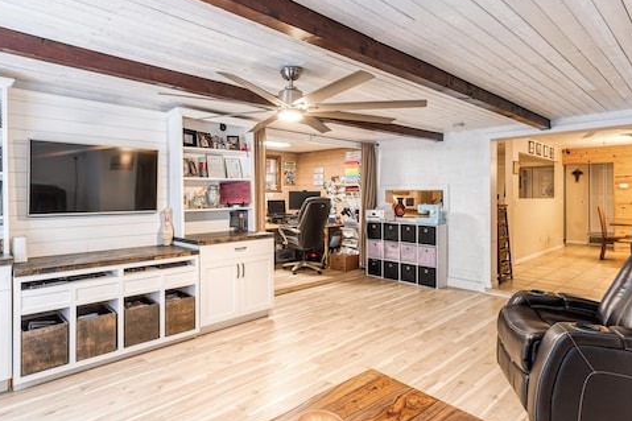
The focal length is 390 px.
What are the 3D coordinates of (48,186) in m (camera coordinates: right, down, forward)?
(-2.23, -0.20, 3.00)

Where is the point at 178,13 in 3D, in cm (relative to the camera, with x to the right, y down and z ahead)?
(-74, -106, 199)

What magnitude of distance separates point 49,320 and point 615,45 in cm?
446

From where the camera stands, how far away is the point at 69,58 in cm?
233

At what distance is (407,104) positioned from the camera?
273cm

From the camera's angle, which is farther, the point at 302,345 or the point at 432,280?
the point at 432,280

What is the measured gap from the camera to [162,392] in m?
2.61

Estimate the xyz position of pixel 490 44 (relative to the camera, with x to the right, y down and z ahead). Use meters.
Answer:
(1.11, -1.08, 2.60)

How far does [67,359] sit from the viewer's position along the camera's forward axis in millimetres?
2732

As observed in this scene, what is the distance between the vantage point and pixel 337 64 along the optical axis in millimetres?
2792

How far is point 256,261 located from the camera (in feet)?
13.4

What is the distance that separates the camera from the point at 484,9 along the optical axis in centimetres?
212

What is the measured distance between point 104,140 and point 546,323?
12.5 ft

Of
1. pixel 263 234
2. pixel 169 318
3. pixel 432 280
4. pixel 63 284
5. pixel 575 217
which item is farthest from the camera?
pixel 575 217

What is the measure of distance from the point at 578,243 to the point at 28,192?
451 inches

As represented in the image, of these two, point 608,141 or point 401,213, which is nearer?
point 401,213

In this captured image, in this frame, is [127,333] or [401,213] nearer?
[127,333]

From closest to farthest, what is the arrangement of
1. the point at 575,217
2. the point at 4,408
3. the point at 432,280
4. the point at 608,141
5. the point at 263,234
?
the point at 4,408, the point at 263,234, the point at 432,280, the point at 608,141, the point at 575,217

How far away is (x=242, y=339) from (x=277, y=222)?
3.85 metres

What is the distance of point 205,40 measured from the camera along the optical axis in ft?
7.67

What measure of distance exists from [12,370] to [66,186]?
144cm

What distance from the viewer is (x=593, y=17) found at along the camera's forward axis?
7.47 feet

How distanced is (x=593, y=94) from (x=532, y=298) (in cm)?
218
